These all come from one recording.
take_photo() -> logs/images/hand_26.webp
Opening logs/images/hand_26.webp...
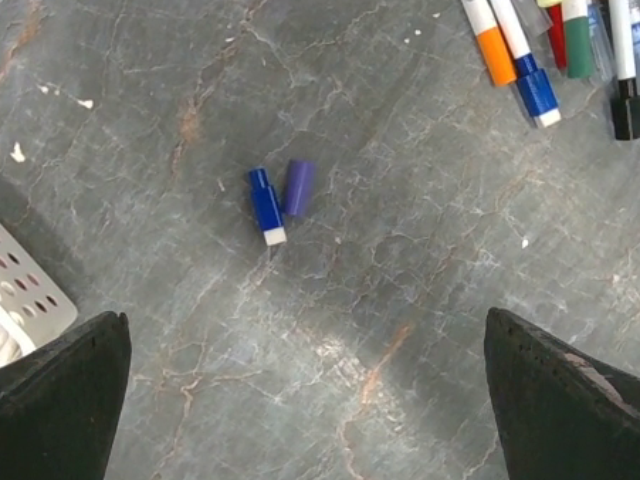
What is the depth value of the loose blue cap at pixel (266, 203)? 0.331 m
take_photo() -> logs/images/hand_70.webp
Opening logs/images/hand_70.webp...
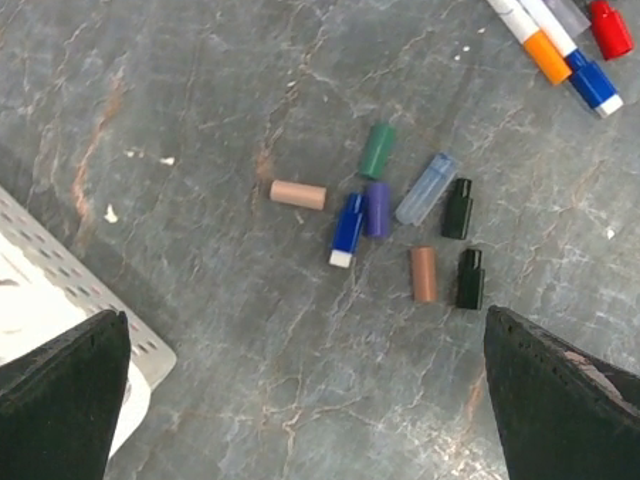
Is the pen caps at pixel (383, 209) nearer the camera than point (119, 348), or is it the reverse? point (119, 348)
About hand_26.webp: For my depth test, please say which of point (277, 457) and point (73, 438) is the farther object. point (277, 457)
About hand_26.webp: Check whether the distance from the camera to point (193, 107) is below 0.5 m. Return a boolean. true
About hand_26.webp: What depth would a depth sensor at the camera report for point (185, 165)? 0.339 m
